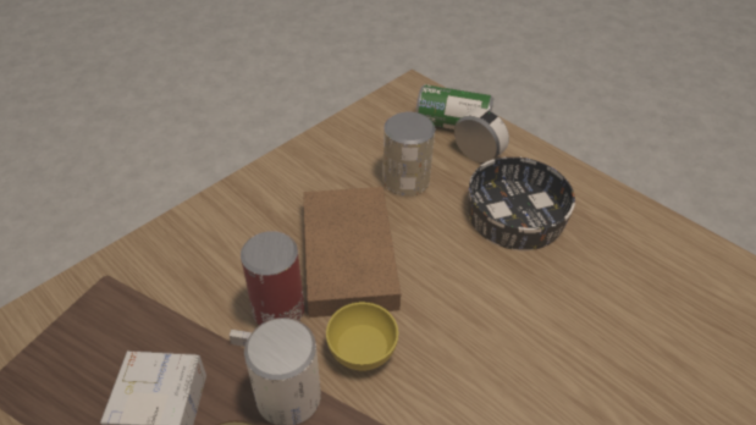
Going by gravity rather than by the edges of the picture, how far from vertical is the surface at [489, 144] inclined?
1°

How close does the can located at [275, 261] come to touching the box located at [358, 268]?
0.006 m

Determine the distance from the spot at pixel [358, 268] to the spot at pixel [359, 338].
0.093 m

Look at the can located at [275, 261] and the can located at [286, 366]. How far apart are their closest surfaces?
0.052 m

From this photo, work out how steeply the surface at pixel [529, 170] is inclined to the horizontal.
86°

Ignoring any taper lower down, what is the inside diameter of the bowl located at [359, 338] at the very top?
0.081 m

